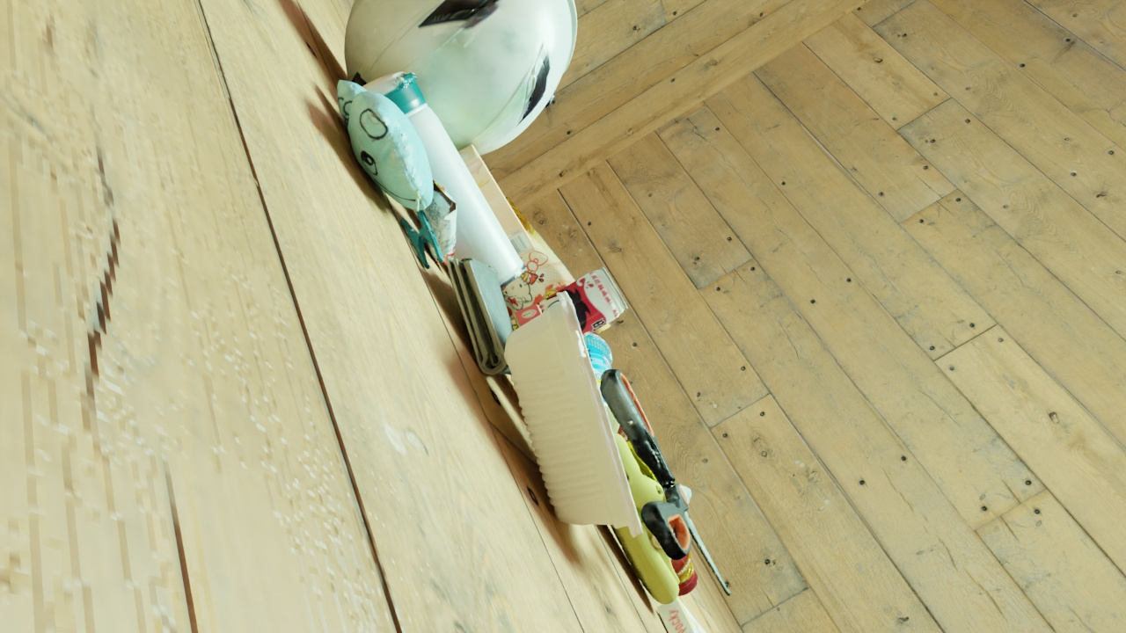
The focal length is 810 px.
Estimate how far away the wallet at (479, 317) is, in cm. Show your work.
Edge pixels: (466, 258), (505, 374)
Actual size across the view ≈ 10.5 cm
Size in the image = √((505 − 466)² + (374 − 258)²) = 122 px
Distance from the camera = focal length × actual size / size in the image = 810 × 10.5 / 122 = 69.7 cm
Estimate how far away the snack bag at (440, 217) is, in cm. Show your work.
Edge pixels: (443, 187), (443, 260)
Actual size across the view ≈ 6.4 cm
Size in the image = 260 − 187 = 73 px
Distance from the camera = focal length × actual size / size in the image = 810 × 6.4 / 73 = 71.0 cm
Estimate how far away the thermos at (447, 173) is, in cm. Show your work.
Edge pixels: (383, 76), (504, 285)
Actual size across the view ≈ 23.2 cm
Size in the image = √((504 − 383)² + (285 − 76)²) = 241 px
Distance from the camera = focal length × actual size / size in the image = 810 × 23.2 / 241 = 78.0 cm
